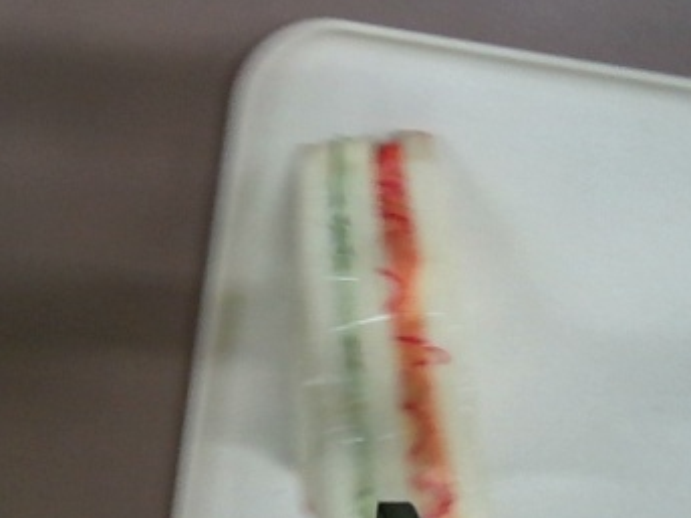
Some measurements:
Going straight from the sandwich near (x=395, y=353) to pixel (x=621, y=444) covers 13.8 cm.
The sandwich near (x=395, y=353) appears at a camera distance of 26.1 cm.
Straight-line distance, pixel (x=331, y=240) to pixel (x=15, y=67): 14.1 cm.
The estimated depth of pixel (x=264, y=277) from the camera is 31.4 cm.
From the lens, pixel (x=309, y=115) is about 29.6 cm away.
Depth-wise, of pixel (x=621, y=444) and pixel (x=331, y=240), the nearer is pixel (x=331, y=240).
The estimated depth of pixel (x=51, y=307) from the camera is 31.6 cm.
